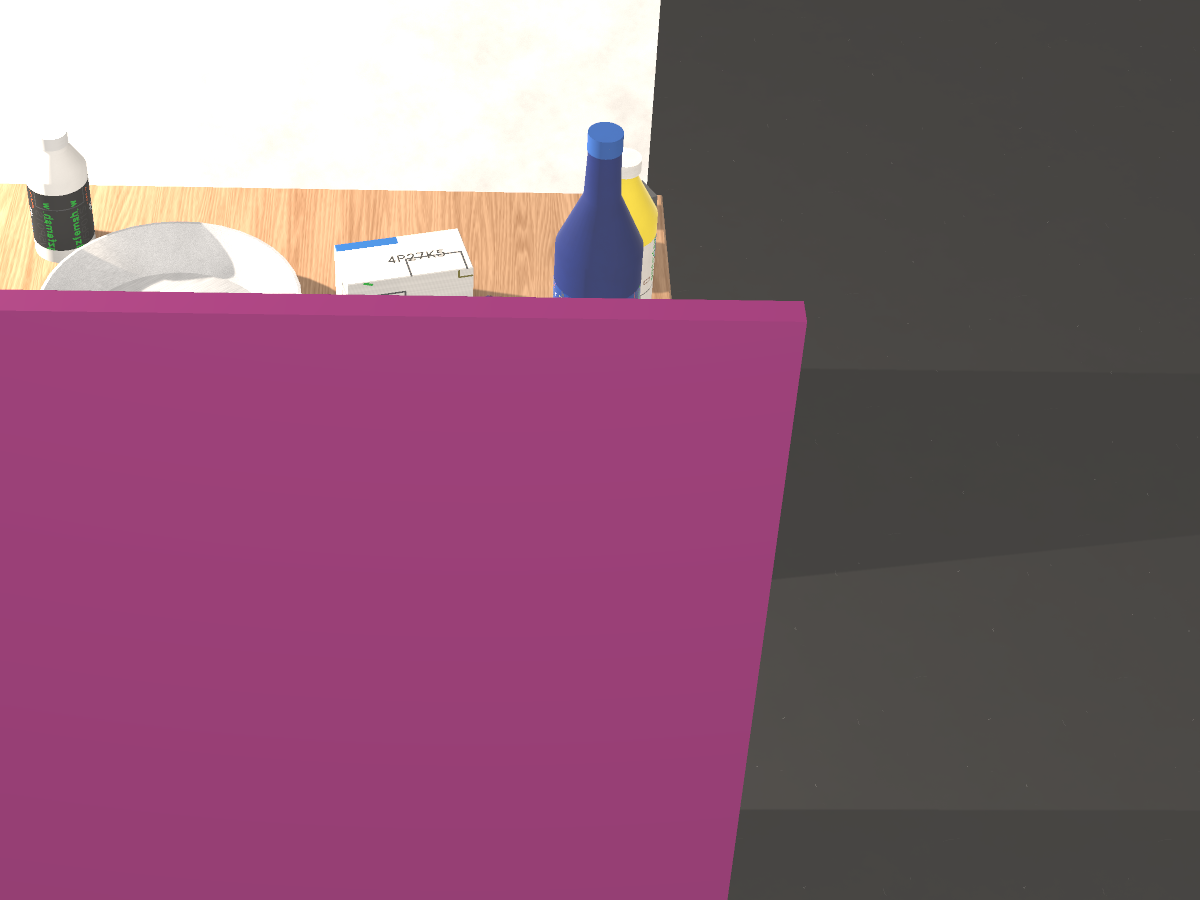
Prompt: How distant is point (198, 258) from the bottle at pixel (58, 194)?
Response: 0.14m

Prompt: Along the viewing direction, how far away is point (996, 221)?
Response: 3.84m

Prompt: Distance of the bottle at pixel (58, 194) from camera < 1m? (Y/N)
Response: N

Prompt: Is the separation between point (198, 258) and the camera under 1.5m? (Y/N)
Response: N

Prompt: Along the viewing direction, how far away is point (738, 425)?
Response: 1.47m

